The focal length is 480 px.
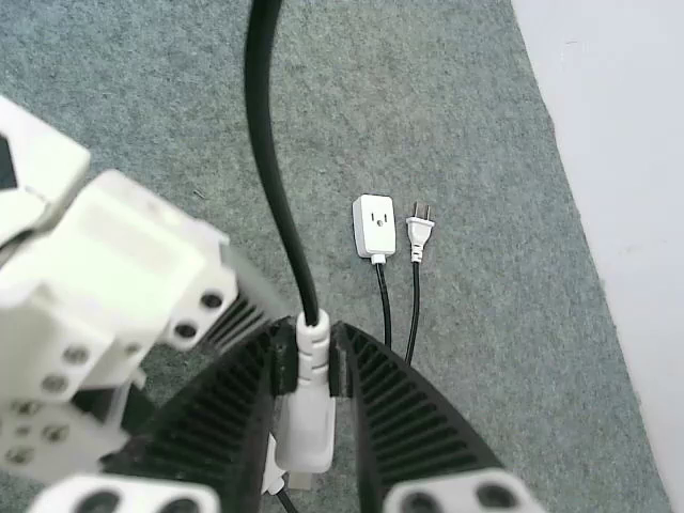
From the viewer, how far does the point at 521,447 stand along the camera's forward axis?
0.42 meters

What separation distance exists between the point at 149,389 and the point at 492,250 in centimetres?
31.9

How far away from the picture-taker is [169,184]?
0.35 metres

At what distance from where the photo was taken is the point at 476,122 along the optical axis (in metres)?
0.49

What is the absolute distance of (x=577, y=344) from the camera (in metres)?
0.48

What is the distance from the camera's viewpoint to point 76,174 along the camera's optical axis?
116 mm

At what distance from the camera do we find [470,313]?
0.44 m

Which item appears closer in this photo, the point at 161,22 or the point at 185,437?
the point at 185,437

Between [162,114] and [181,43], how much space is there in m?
0.06

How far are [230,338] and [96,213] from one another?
2.10 inches

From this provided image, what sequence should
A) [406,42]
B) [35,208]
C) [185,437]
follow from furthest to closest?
[406,42], [35,208], [185,437]

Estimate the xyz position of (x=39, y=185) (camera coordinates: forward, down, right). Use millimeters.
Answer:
(111, -16, -72)

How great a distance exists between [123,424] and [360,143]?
1.091ft

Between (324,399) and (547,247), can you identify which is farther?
(547,247)

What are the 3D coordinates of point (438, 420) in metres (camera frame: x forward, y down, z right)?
(0.092, 0.031, 0.016)

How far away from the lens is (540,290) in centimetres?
47.8

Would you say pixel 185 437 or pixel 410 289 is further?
pixel 410 289

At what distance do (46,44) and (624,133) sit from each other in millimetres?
503

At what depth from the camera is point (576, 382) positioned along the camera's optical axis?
0.47 meters

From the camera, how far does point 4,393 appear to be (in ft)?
0.33

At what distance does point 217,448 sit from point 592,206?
0.52 m

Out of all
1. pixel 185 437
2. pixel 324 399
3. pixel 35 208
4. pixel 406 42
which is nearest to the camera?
pixel 185 437

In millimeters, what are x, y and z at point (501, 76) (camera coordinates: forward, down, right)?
(523, -195, 161)
